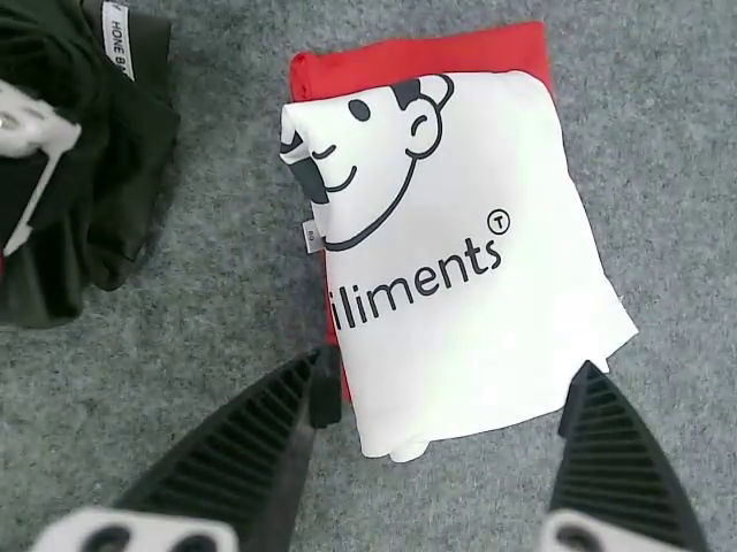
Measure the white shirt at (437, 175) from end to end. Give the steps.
True size ≈ 19.6 cm
Opposite edges: (399, 39), (509, 424)
Size in pixels = √((509 - 399)² + (424 - 39)²) = 400 px
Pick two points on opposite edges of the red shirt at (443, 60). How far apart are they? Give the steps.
True size ≈ 14.0 cm
Opposite edges: (290, 66), (549, 57)
Size in pixels = √((549 - 290)² + (66 - 57)²) = 259 px
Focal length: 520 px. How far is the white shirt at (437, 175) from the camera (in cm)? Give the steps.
Depth = focal length · true size / size in pixels = 520 · 19.6 / 400 = 25.5 cm
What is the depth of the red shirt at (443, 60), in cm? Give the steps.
Depth = focal length · true size / size in pixels = 520 · 14.0 / 259 = 28.1 cm
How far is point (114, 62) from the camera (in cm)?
21.8
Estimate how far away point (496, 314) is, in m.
0.24
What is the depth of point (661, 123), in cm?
33.0
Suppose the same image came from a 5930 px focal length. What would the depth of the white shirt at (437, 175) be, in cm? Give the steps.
Depth = focal length · true size / size in pixels = 5930 · 19.6 / 400 = 290.6 cm
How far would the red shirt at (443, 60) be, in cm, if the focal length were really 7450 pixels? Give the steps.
Depth = focal length · true size / size in pixels = 7450 · 14.0 / 259 = 402.7 cm
